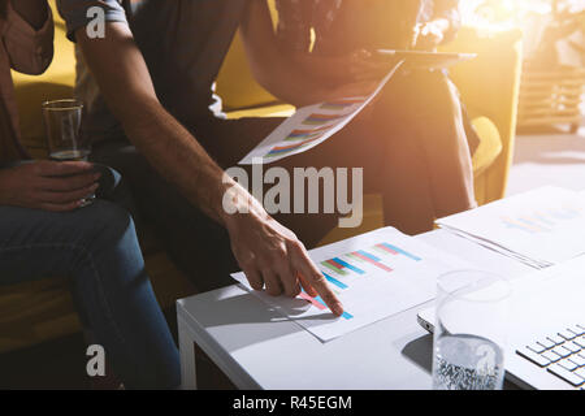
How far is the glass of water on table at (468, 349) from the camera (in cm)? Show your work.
Opposite edges: (469, 270), (468, 389)
Real size ≈ 11.4 cm
Size in the image = √((469 − 468)² + (389 − 270)²) = 119 px
Focal length ≈ 550 px
Distance from the camera = focal length × real size ÷ size in the image = 550 × 11.4 ÷ 119 = 52.7 cm
